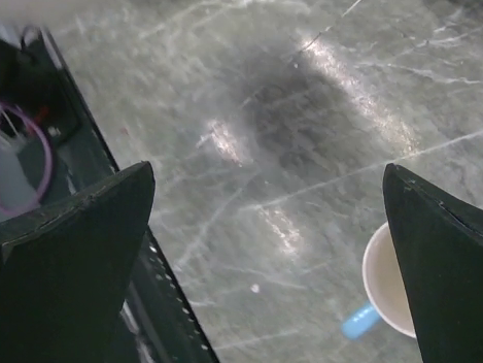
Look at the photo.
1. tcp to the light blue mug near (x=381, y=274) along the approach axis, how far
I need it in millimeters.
About 24 millimeters.
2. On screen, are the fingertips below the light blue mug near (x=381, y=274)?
No.
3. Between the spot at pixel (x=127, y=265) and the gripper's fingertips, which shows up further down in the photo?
The spot at pixel (x=127, y=265).
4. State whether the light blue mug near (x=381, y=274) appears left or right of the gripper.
Right.
